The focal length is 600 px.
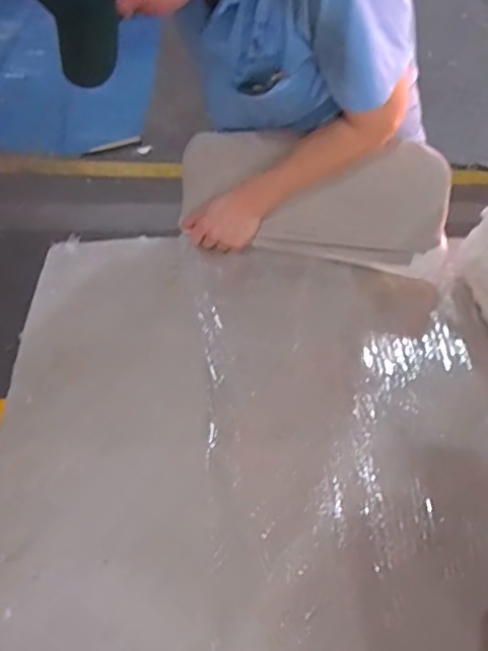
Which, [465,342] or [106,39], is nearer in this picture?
[106,39]

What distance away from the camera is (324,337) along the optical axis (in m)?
0.958

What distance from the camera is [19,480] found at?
75.4cm

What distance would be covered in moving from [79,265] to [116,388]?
0.307m

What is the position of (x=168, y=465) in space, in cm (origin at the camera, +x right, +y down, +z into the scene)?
(-9.7, 18.2, 76.9)

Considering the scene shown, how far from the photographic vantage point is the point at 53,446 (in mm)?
783

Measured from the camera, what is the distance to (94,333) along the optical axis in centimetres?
91.6

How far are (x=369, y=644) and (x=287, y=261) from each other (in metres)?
0.622

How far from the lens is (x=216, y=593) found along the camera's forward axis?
2.198ft

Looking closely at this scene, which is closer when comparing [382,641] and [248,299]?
[382,641]

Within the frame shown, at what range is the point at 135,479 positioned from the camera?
2.482ft

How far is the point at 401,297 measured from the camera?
1007mm

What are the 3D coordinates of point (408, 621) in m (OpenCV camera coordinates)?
(0.184, 0.332, 0.663)

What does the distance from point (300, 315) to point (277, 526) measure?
1.225 ft

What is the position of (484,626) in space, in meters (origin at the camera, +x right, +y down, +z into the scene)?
(0.270, 0.338, 0.664)

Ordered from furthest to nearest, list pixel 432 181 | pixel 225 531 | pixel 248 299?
pixel 248 299 > pixel 432 181 > pixel 225 531

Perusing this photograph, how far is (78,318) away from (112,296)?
69 mm

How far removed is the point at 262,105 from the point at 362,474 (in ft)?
1.766

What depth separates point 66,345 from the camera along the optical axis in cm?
89.9

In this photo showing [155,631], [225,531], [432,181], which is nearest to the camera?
[155,631]

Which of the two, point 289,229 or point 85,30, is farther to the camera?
point 289,229

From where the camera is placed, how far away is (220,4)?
76.0 cm

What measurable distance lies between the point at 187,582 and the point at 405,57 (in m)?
0.701
